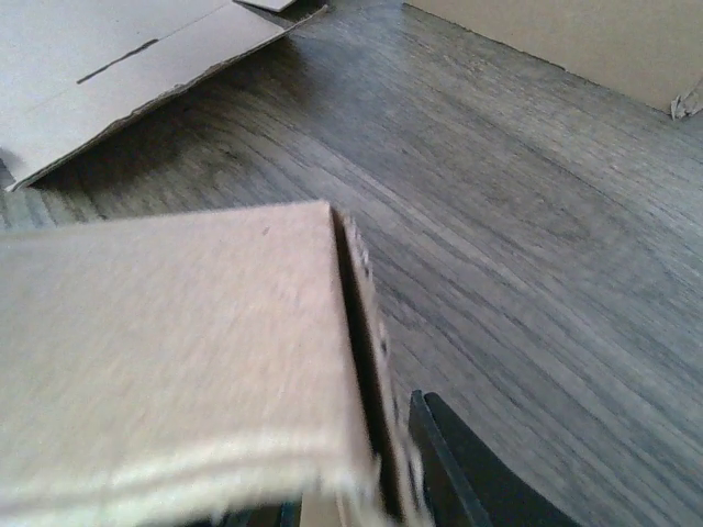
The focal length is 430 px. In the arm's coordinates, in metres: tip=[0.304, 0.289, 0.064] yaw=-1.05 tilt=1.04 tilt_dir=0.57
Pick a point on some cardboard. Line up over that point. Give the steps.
Cardboard: pixel (638, 48)
Spot straight below the gripper: (370, 460)
Offset right in the image: about 0.128 m
Offset up in the image: about 0.167 m
Image right, in the arm's axes = (cos(yaw), sin(yaw)) = (cos(-1.05), sin(-1.05)) = (0.498, -0.867)
Image up, in the arm's axes = (-sin(yaw), cos(yaw)) = (0.867, 0.498)
Move = offset right * image right + offset up * image up = 0.128 * (0.498, -0.867) + 0.167 * (0.867, 0.498) = (0.209, -0.028) m
Target = tip + move = (0.304, 0.289) + (0.209, -0.028) = (0.513, 0.261) m
Length of the move = sqrt(0.209^2 + (-0.028)^2) = 0.211 m
Already lined up (within 0.02 m)? 0.211 >= 0.02, so no
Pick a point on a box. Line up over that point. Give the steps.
Box: pixel (86, 65)
Spot straight below the gripper: (370, 460)
Offset right in the image: about -0.182 m
Offset up in the image: about 0.239 m
Image right, in the arm's axes = (cos(yaw), sin(yaw)) = (cos(-1.05), sin(-1.05)) = (0.498, -0.867)
Image up, in the arm's axes = (-sin(yaw), cos(yaw)) = (0.867, 0.498)
Move = offset right * image right + offset up * image up = -0.182 * (0.498, -0.867) + 0.239 * (0.867, 0.498) = (0.117, 0.277) m
Target = tip + move = (0.304, 0.289) + (0.117, 0.277) = (0.421, 0.566) m
Length of the move = sqrt(0.117^2 + 0.277^2) = 0.301 m
Already lined up (within 0.02 m)? 0.301 >= 0.02, so no
